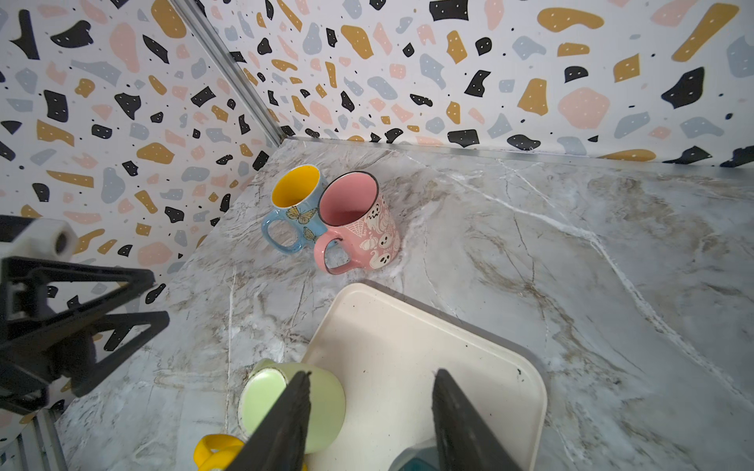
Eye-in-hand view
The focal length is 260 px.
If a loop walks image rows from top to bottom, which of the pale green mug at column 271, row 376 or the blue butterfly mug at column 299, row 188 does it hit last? The pale green mug
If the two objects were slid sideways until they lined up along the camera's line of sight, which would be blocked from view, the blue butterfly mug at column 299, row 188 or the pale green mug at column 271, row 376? The blue butterfly mug
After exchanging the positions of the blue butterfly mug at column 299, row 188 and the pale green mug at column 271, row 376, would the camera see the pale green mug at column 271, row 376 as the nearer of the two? No
